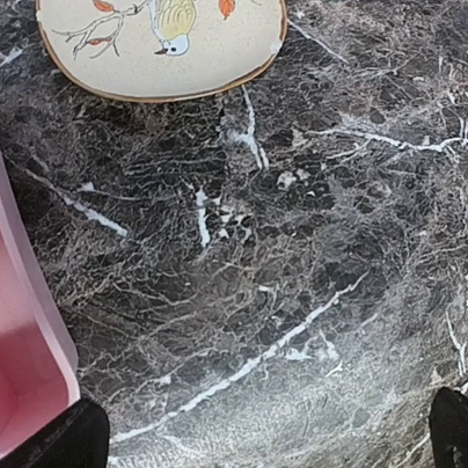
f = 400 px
The round bird-patterned plate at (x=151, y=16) sits 287 millimetres from the gripper's fingertips.
